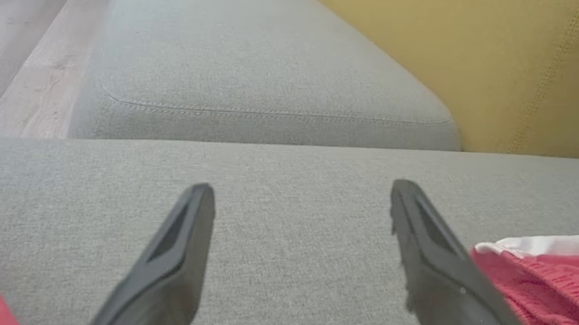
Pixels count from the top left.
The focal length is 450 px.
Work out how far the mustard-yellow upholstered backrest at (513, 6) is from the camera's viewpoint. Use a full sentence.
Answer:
The range from the camera to the mustard-yellow upholstered backrest at (513, 6) is 66.1 centimetres.
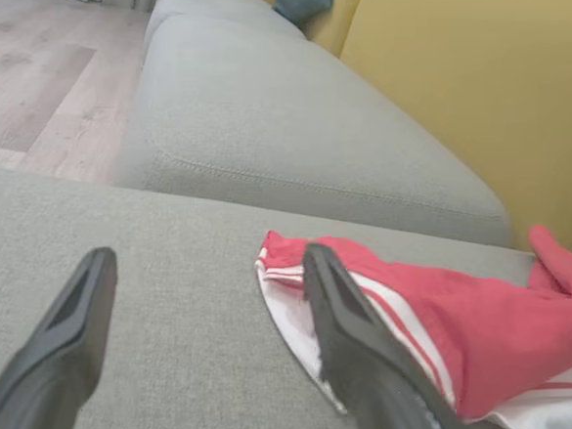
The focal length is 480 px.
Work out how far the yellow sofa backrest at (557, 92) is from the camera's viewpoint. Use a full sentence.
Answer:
The range from the camera to the yellow sofa backrest at (557, 92) is 76.3 centimetres.
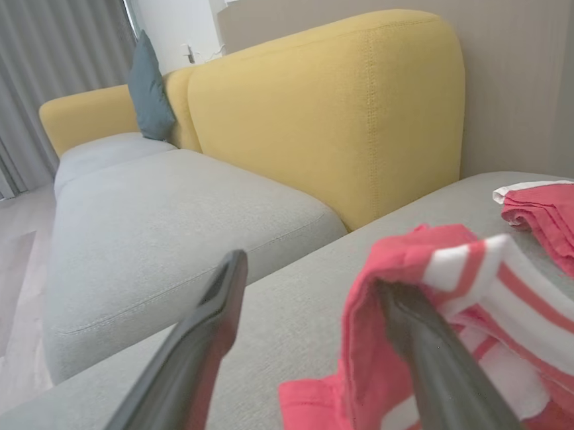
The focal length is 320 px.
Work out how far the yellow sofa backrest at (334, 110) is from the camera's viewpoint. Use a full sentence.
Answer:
The range from the camera to the yellow sofa backrest at (334, 110) is 63.6 centimetres.
